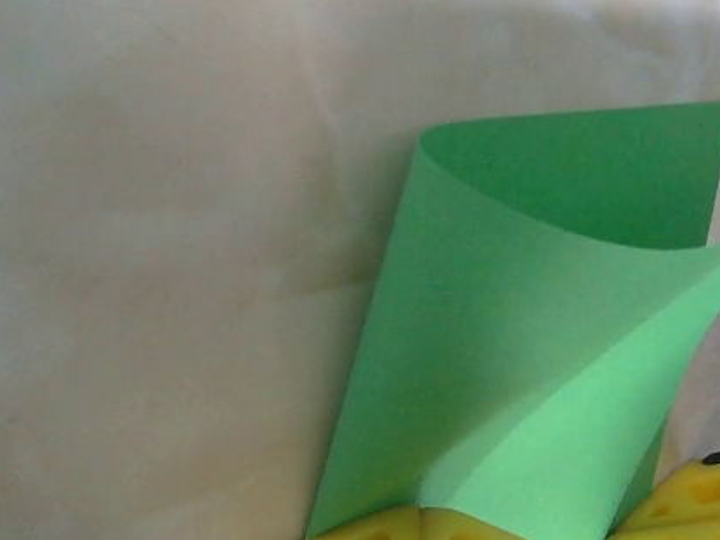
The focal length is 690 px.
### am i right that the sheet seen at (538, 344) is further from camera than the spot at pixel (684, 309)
no

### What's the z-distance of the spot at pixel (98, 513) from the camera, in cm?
6.2 cm

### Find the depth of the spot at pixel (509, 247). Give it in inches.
3.3 in

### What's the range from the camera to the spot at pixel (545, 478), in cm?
11.3 cm

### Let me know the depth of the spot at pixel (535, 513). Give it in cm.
11.5 cm

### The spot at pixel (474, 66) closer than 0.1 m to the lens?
yes

